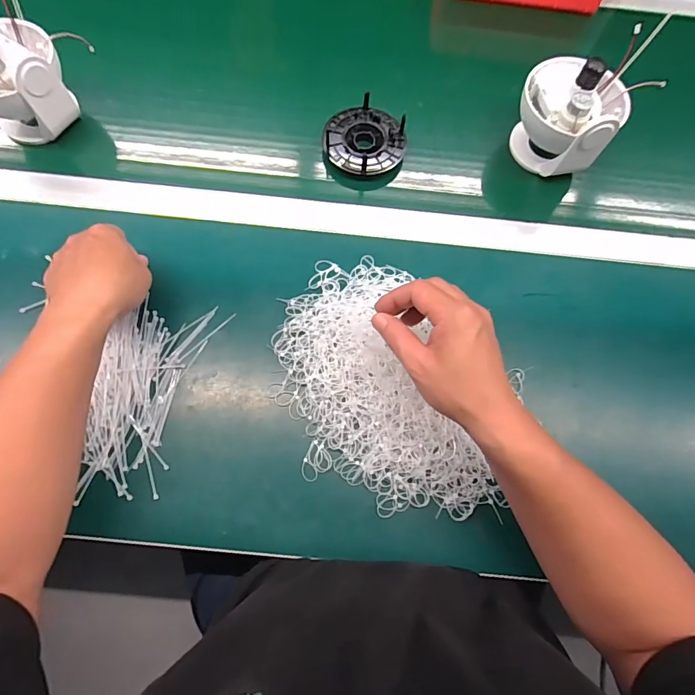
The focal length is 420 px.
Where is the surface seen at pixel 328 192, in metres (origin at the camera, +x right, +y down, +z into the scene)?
(-0.024, -0.198, 0.536)

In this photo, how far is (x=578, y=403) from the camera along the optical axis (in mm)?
439

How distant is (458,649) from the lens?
25.4cm

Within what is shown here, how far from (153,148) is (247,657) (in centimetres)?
52.8

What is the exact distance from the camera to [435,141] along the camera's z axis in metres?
0.53

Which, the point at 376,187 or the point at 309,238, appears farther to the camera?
the point at 376,187

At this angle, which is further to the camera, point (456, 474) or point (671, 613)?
point (456, 474)

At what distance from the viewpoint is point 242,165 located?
1.690 ft

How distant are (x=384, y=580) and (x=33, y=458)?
0.898 feet

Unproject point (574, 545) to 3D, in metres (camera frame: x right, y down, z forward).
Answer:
(0.161, 0.141, 0.298)

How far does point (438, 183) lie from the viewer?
0.52 metres

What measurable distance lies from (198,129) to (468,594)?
1.896 feet

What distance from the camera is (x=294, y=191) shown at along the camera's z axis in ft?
1.75

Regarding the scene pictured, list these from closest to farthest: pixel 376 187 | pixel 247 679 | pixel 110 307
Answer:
1. pixel 247 679
2. pixel 110 307
3. pixel 376 187

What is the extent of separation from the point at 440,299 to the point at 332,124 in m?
0.33

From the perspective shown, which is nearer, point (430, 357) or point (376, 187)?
point (430, 357)

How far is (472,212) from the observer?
20.03 inches

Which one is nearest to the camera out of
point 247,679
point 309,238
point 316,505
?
point 247,679

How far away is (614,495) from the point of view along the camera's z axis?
0.32m

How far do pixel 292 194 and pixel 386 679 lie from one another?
495 mm

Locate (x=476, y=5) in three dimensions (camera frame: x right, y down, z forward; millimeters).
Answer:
(195, -520, 638)

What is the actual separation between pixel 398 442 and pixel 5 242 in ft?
1.58

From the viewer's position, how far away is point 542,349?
44.9 cm
